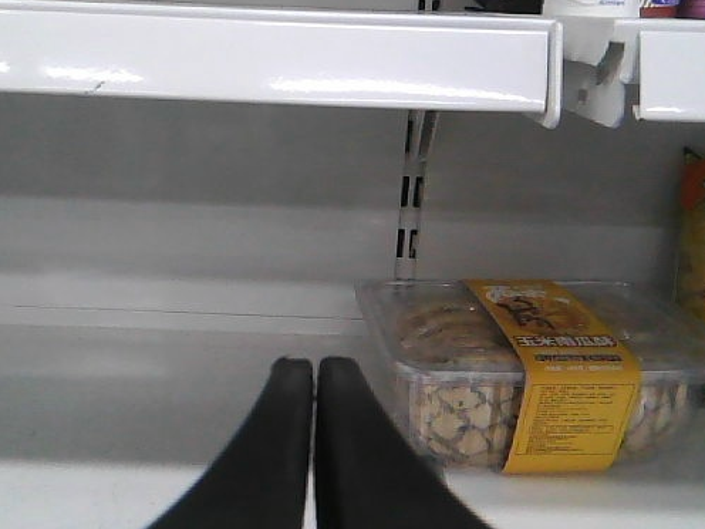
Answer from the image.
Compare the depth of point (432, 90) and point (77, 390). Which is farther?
Point (77, 390).
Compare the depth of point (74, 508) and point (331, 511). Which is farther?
Point (74, 508).
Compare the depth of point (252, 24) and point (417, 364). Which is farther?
Point (417, 364).
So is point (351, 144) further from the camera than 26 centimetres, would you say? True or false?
True.
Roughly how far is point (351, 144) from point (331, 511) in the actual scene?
54.0 centimetres.
